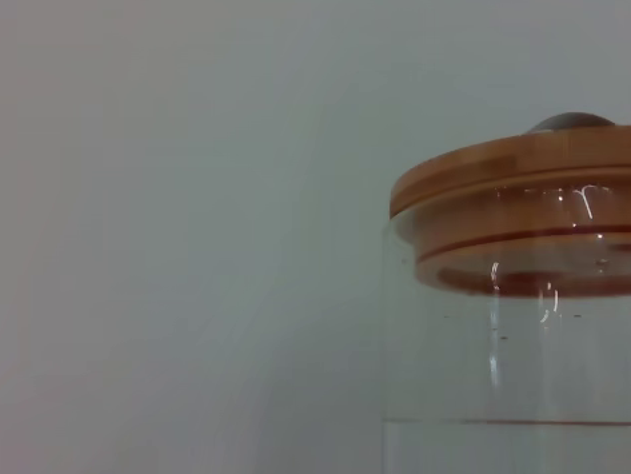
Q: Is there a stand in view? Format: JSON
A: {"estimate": false}
